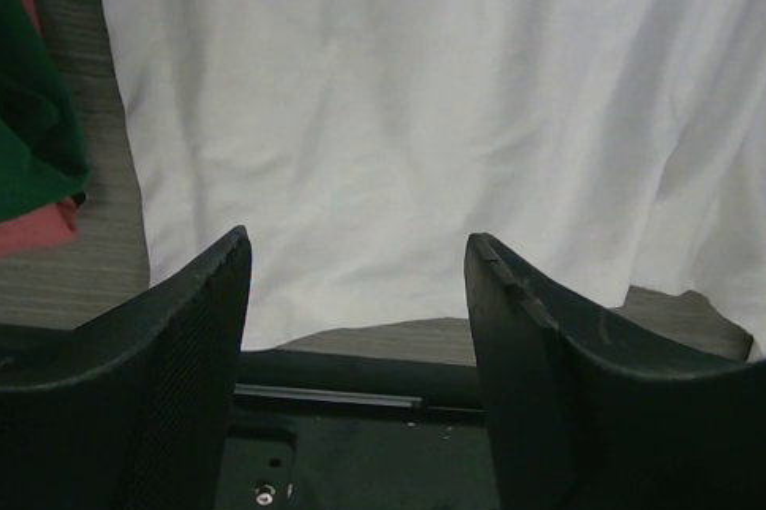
Can you tell me which way the gripper should slide sideways to avoid the white cloth at 394,41?

Left

moving the gripper 30 cm forward: do the fingertips end up short of the white cloth at 394,41? (Y/N)

N

